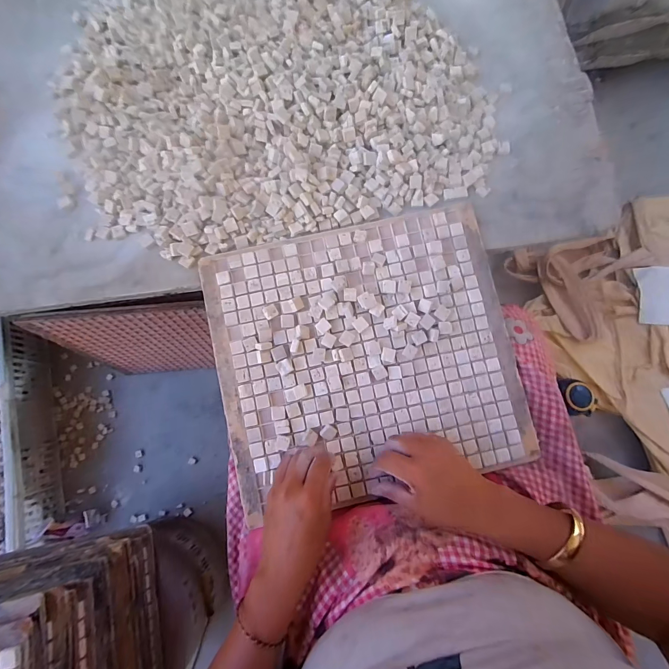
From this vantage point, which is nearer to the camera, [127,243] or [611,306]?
[127,243]

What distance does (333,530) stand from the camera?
0.376m

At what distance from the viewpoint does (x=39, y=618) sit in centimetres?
32.4

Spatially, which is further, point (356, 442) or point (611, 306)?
point (611, 306)

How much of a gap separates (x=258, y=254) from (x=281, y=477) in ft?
0.868

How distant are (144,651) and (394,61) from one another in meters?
0.821

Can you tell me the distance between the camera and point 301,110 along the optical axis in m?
0.444

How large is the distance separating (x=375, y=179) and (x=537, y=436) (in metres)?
0.371

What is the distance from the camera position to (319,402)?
0.414 metres

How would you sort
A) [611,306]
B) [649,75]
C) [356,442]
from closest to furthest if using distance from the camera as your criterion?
[356,442]
[611,306]
[649,75]

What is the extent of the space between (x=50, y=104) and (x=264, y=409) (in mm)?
525

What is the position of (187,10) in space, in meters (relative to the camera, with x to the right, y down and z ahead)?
(-0.206, -0.454, 0.496)

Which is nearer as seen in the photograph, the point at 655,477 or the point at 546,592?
the point at 546,592

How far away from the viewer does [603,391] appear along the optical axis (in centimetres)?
85.1

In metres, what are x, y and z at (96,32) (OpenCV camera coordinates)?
(-0.345, -0.439, 0.514)

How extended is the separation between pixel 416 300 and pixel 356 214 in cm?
13.6

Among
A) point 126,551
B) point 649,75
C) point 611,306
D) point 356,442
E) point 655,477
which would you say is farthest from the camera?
point 649,75

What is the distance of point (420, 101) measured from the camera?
17.99 inches

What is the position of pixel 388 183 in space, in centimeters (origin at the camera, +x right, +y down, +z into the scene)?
(6.9, -19.1, 44.5)

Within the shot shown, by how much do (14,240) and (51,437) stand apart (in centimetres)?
62.0

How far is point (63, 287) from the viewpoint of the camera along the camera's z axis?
1.466 ft

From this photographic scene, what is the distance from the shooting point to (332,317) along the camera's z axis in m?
0.420

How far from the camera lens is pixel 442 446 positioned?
34.1cm
